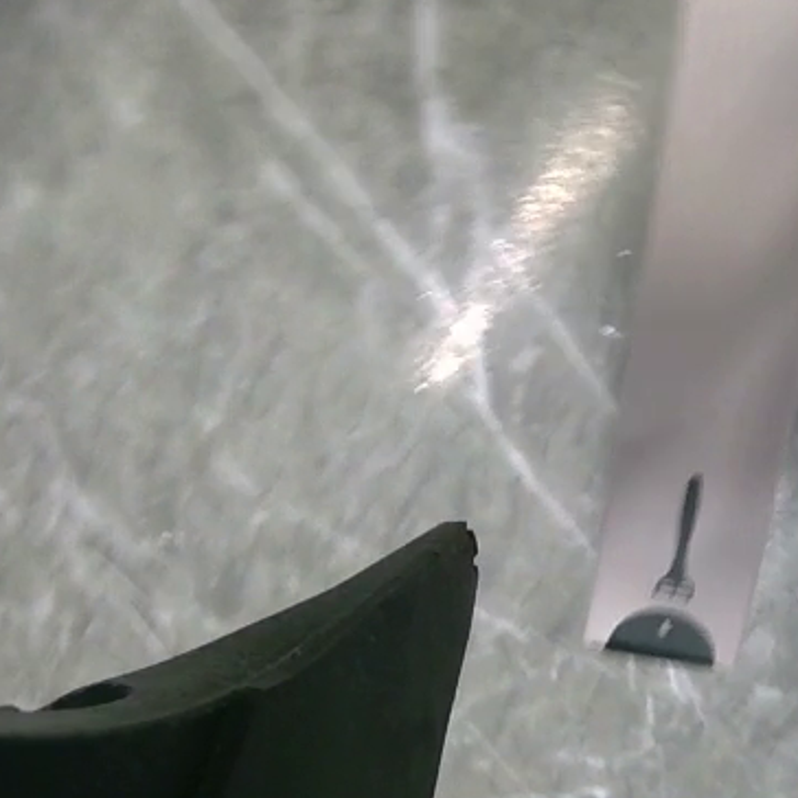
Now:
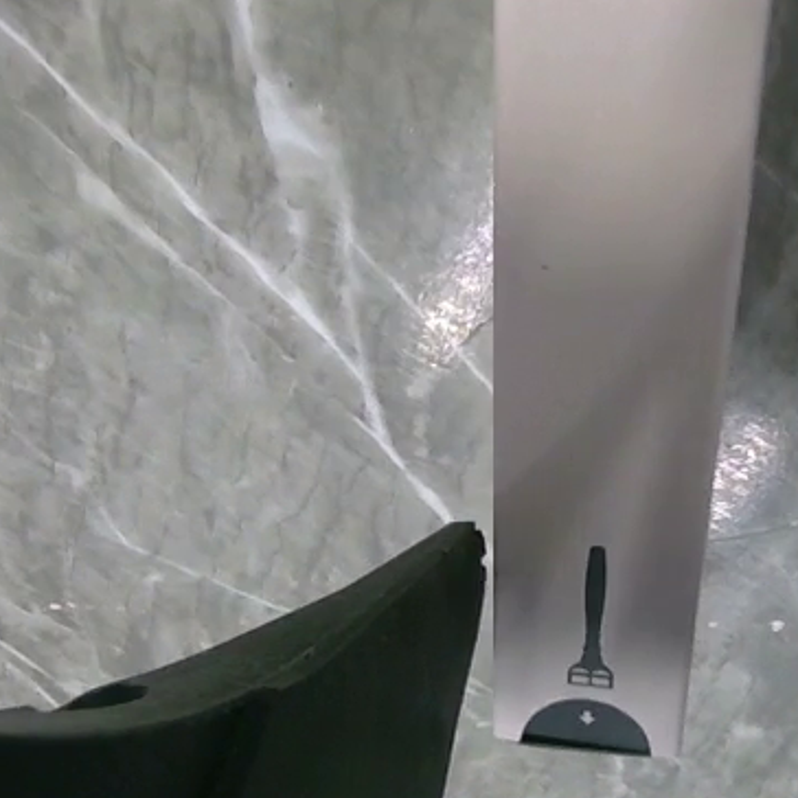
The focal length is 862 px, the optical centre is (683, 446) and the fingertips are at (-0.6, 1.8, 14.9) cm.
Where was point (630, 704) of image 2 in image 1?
[699, 616]
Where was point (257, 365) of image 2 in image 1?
[387, 332]
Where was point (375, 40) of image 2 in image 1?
[532, 76]
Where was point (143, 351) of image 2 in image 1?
[290, 314]
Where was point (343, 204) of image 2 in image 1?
[482, 203]
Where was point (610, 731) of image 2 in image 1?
[683, 644]
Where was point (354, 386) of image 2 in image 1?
[466, 357]
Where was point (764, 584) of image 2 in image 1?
[795, 556]
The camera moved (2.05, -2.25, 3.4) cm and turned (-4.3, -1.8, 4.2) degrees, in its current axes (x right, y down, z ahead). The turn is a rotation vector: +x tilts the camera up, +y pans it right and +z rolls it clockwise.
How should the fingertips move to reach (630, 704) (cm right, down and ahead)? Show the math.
Same point in image 1: (699, 616)
Lens distortion: small
Without the rotation = (699, 616) rotated by (4.3, 1.8, -4.2) degrees = (736, 547)
Shift in y = 547 − 704 = -157 px
Pixels from centre = 547 − 446 = 101 px
Depth = (focal length × move down − pixels from centre × move ahead) / shift = (862 × (-2.25) − 101 × 3.4) / (-157) = (-1939.5 − 343.4) / (-157) = -2282.9 / (-157) = 14.5 cm
Right of the camera = (x − centre x) × depth / focal length = (630 − 683) × 14.5 / 862 = -0.9 cm
Down from the camera = (y − centre y) × depth / focal length = (704 − 446) × 14.5 / 862 = 4.3 cm
From the fingertips = (right, down, depth) − fingertips = (-0.9, 4.3, 14.5) − (-0.6, 1.8, 14.9) = (-0.3, 2.5, -0.4) cm
Between the fingers? maybe
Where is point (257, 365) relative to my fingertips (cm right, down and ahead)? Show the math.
Same point in image 1: (387, 332)
Lens distortion: small
Without the rotation = (387, 332) rotated by (4.3, 1.8, -4.2) degrees = (404, 288)
Shift in x = 404 − 257 = 147 px
Pixels from centre = 404 − 683 = -279 px
Depth = (focal length × move right − pixels from centre × move ahead) / shift = (862 × 2.05 − (-279) × 3.4) / 147 = (1767.1 − (-948.6)) / 147 = 2715.7 / 147 = 18.5 cm
Right of the camera = (x − centre x) × depth / focal length = (257 − 683) × 18.5 / 862 = -9.1 cm
Down from the camera = (y − centre y) × depth / focal length = (365 − 446) × 18.5 / 862 = -1.7 cm
From the fingertips = (right, down, depth) − fingertips = (-9.1, -1.7, 18.5) − (-0.6, 1.8, 14.9) = (-8.5, -3.5, 3.6) cm
Between the fingers? no
